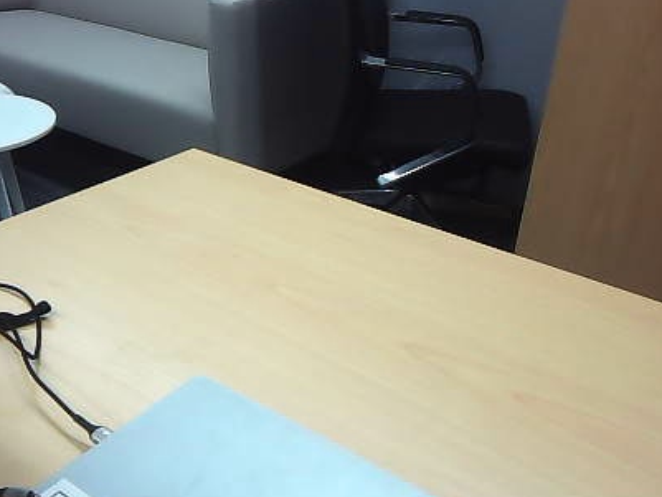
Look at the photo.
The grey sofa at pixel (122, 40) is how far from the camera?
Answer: 2.94 metres
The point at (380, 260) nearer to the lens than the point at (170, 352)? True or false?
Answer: false
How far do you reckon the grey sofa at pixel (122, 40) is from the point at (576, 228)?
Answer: 1.87 metres
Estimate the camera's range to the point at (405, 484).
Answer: 0.47 metres
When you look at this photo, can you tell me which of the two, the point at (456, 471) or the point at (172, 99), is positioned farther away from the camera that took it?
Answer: the point at (172, 99)
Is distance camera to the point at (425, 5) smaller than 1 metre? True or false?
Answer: false
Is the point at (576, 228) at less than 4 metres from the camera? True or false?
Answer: true
